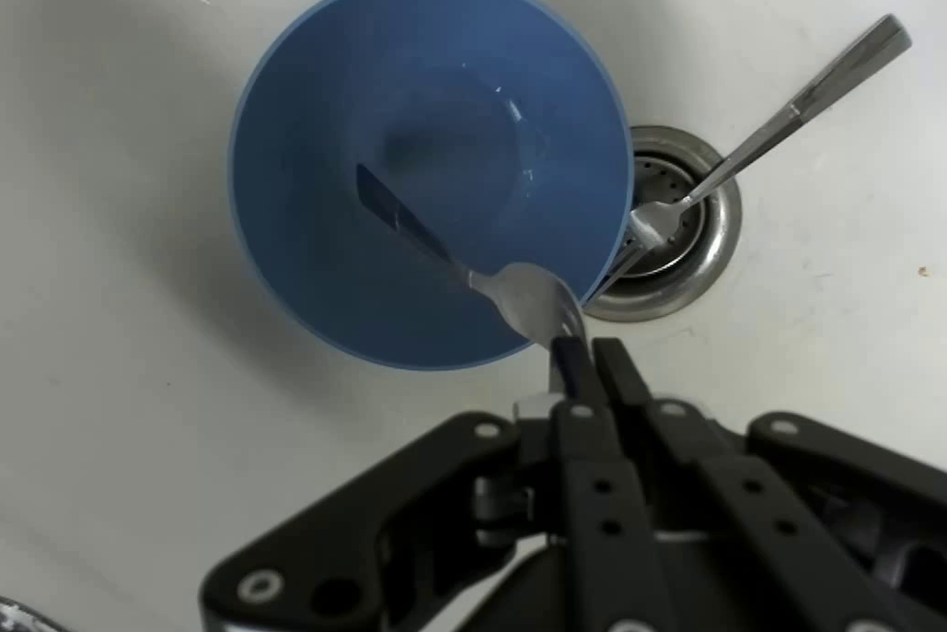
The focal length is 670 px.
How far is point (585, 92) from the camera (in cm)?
28.0
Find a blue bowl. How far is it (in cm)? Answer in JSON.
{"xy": [307, 153], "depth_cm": 32.0}
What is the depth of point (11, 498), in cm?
21.1
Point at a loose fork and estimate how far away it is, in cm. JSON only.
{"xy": [748, 153], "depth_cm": 34.7}
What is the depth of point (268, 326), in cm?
34.2
